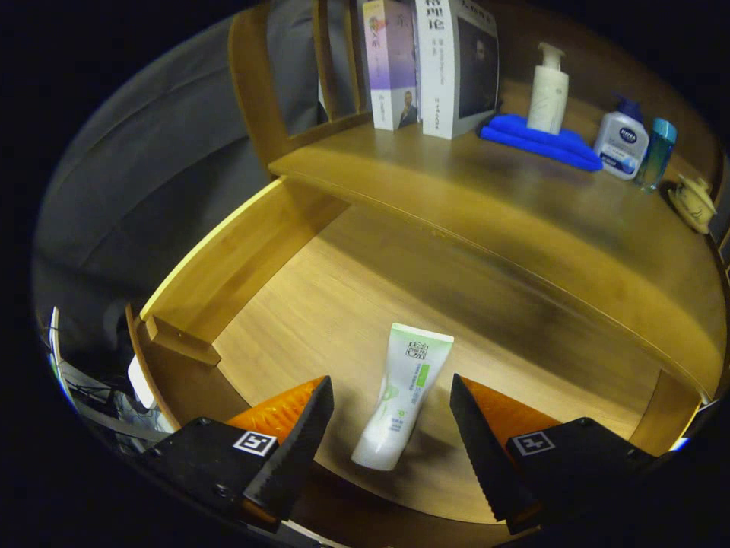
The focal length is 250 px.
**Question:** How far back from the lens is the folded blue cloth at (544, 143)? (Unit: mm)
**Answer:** The camera is 173 millimeters from the folded blue cloth at (544, 143).

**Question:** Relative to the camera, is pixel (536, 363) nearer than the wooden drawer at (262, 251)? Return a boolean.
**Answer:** true

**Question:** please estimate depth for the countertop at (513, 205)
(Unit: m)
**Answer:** About 0.139 meters.

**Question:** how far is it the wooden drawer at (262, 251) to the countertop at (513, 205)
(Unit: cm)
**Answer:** Roughly 24.2 centimeters.

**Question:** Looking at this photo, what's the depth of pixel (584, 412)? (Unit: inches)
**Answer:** About 4.7 inches from the camera.

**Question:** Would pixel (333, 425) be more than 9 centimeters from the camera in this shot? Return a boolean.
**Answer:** true

